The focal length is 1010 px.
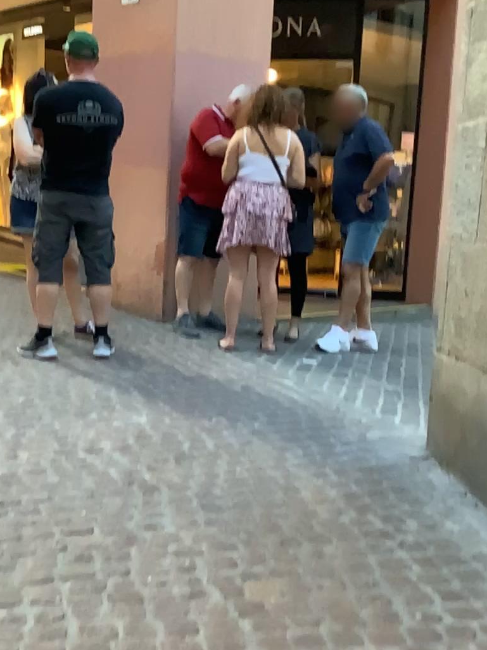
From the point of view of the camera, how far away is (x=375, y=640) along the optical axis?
8.42 ft

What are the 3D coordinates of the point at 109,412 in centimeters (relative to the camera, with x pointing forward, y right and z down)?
(458, -61, 40)

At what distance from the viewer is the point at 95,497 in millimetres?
3485

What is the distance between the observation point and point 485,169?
3690mm

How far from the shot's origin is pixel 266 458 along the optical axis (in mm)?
4048

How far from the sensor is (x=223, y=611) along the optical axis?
2674 millimetres

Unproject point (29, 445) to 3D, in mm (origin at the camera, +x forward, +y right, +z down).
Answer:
(4019, -865, 485)

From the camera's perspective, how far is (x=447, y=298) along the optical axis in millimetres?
3974

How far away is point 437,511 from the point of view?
359 cm

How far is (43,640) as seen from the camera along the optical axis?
2.44m

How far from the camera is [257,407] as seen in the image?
4822mm
